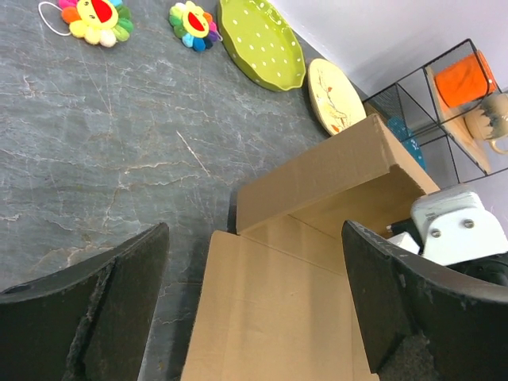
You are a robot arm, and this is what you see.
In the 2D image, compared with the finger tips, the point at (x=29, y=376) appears lower.
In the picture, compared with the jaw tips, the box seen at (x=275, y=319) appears lower.
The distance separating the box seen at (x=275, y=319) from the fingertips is 249 mm.
